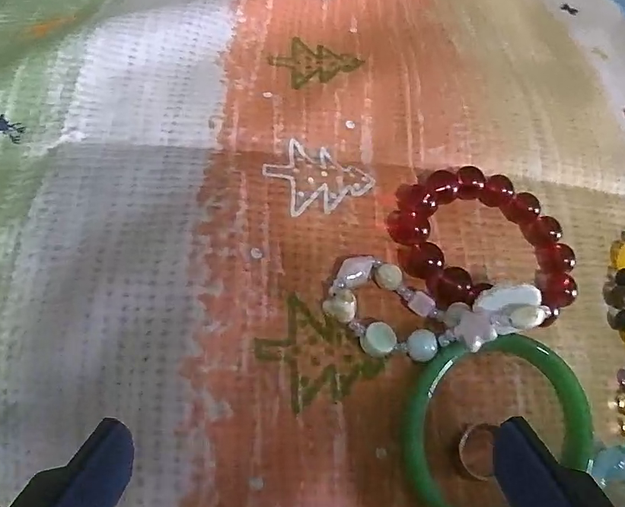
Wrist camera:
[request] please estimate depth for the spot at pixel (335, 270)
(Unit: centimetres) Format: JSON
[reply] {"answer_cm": 15.8}
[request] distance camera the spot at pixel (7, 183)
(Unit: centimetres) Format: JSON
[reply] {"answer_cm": 15.1}
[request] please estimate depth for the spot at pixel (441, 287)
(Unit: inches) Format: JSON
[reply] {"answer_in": 6.3}
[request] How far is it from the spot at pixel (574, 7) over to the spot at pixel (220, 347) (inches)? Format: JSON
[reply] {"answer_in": 13.6}
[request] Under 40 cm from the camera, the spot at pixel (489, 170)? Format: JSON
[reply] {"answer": true}
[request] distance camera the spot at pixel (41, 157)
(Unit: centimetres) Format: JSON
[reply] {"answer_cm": 15.9}
